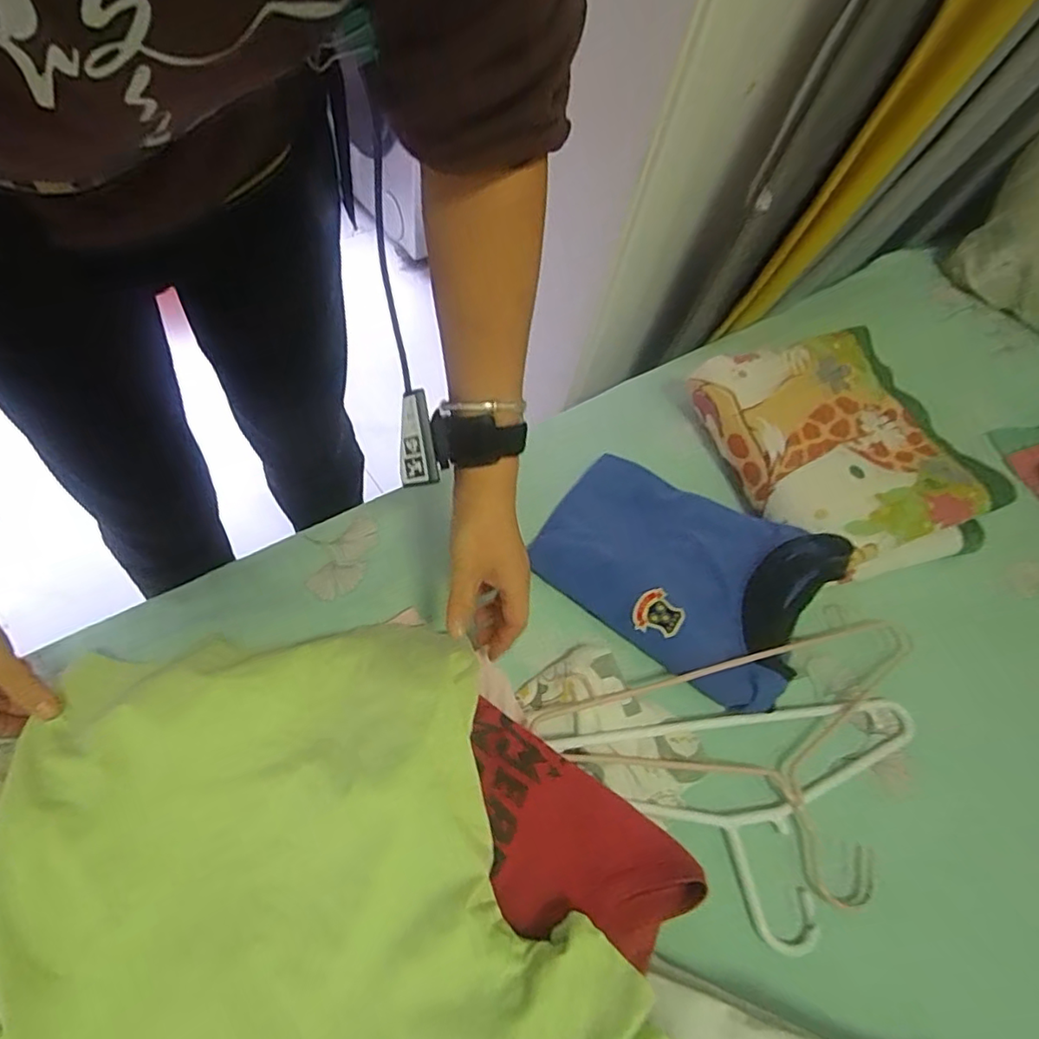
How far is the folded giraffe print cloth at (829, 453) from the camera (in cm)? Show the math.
Endpoints: (745, 353), (939, 559)
Real size ~ 30.9 cm
Size in the image = sqrt((939 - 745)**2 + (559 - 353)**2) = 283 px
Focal length ~ 590 px
Distance = focal length * real size / size in the image = 590 * 30.9 / 283 = 64.4 cm
